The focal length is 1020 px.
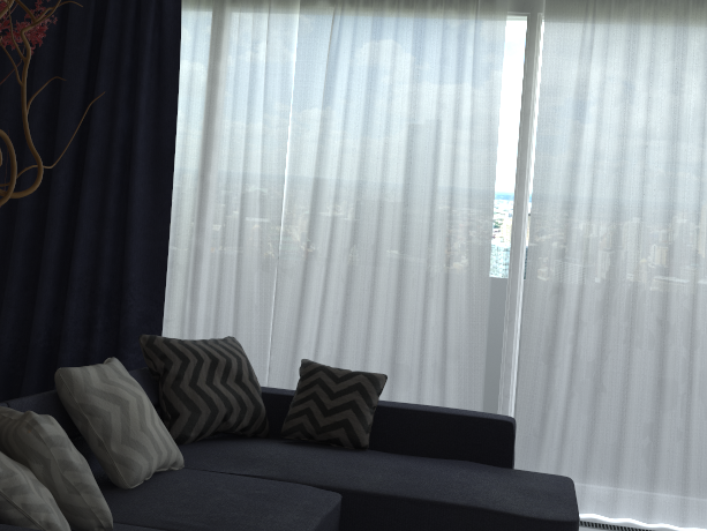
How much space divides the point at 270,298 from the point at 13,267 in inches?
56.7

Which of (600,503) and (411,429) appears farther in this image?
(600,503)

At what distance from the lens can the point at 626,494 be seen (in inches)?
199

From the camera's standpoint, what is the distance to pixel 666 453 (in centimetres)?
501

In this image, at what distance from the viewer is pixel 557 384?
16.8ft

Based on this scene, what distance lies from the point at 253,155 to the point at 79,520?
2.92 metres

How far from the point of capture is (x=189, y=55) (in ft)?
18.2

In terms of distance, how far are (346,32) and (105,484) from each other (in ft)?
9.41

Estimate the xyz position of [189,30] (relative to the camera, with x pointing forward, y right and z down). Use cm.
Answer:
(554, -90, -130)

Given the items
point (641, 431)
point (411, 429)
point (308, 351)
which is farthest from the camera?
point (308, 351)

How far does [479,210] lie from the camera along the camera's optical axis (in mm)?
5226

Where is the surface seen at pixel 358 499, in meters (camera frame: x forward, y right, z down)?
(3.80, 0.02, 0.85)

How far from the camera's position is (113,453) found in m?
3.38

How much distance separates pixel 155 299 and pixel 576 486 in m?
2.36

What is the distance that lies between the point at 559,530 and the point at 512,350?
5.43ft

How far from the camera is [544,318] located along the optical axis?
16.8 feet

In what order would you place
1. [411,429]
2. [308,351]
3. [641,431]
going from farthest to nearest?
1. [308,351]
2. [641,431]
3. [411,429]

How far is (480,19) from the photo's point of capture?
17.2ft

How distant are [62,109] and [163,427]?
2.48 meters

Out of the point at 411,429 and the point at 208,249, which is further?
the point at 208,249

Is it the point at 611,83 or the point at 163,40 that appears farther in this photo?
the point at 163,40

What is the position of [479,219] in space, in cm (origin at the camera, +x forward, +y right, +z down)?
(523, 64, -23)

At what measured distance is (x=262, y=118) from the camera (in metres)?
5.41
